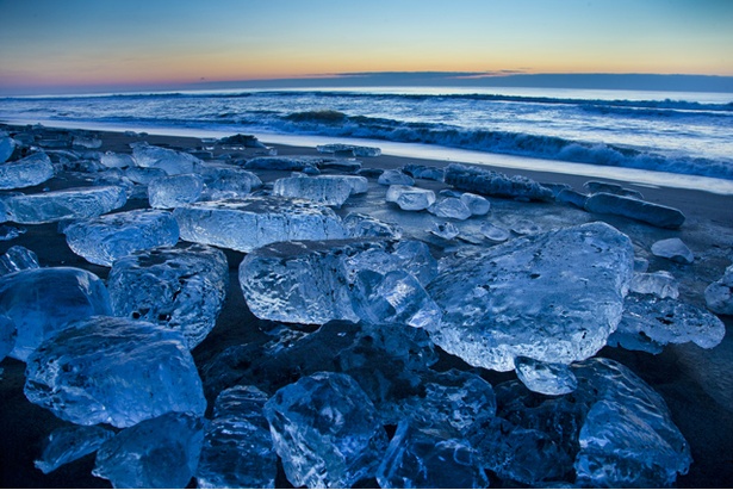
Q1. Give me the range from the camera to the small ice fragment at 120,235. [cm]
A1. I'd say 176.3 centimeters.

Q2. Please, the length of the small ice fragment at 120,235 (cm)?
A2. I'd say 38.6 centimeters.

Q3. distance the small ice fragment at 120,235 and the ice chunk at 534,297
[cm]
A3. About 134.9 centimeters.

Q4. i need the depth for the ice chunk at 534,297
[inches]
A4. Its depth is about 51.9 inches.

